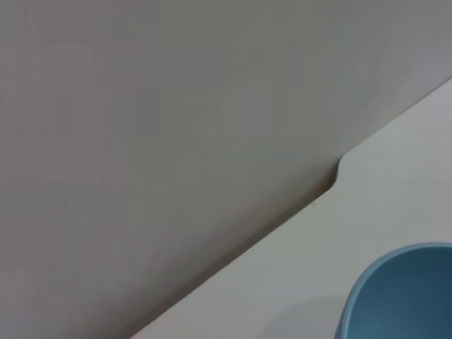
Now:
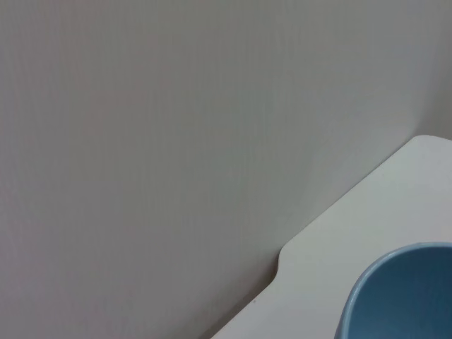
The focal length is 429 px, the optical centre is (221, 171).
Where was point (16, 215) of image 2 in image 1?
[102, 87]
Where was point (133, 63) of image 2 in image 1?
out of view
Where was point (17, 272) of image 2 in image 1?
[99, 147]
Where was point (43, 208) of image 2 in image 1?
[127, 84]
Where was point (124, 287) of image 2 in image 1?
[194, 176]
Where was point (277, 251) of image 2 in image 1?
[337, 159]
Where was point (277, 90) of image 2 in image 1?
out of view
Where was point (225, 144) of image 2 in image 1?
[308, 34]
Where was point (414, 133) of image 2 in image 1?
out of view
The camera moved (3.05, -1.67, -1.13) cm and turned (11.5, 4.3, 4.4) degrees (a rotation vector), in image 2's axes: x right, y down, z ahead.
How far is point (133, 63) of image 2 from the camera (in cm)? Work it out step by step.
In image 1: out of view, so can't triangulate
Estimated depth: about 26.0 cm
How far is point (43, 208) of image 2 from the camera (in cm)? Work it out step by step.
In image 1: (127, 84)
Lens distortion: small
Corrected for the turn = (127, 84) rotated by (-11.5, -4.3, -4.4) degrees = (91, 179)
Shift in x = 91 - 43 = 48 px
Pixels from centre = 91 - 221 = -130 px
Depth = (focal length * move right - pixels from centre * move ahead) / shift = (429 * 3.05 - (-130) * (-1.13)) / 48 = (1308.45 - 146.9) / 48 = 1161.55 / 48 = 24.2 cm
